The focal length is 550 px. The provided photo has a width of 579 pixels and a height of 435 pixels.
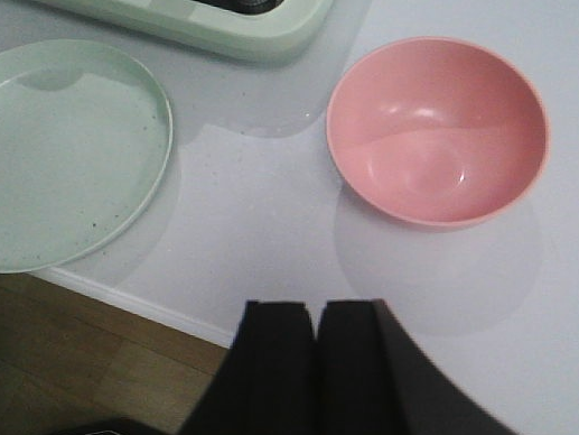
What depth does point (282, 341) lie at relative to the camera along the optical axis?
0.100 metres

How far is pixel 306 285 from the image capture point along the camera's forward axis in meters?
0.365

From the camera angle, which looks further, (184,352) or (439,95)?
(184,352)

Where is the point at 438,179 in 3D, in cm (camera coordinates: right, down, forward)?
(10.1, -2.6, 37.2)

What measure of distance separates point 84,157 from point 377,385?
1.186 ft

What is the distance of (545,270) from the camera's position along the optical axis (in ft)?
1.170

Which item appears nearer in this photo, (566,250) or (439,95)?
(566,250)

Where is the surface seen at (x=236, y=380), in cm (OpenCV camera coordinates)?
(-0.8, 2.6, 9.0)

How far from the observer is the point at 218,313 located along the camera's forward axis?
1.186 ft

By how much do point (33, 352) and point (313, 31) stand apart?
1.004m

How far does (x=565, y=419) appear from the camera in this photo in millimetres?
324

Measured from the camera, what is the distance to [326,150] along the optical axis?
40.2cm

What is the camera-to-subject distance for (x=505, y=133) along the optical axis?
35.4cm

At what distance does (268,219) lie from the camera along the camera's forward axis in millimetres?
383

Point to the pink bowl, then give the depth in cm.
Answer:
(438, 128), 38.4 cm

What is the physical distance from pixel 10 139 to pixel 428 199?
1.006 ft

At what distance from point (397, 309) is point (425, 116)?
138 millimetres

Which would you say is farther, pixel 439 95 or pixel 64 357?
pixel 64 357
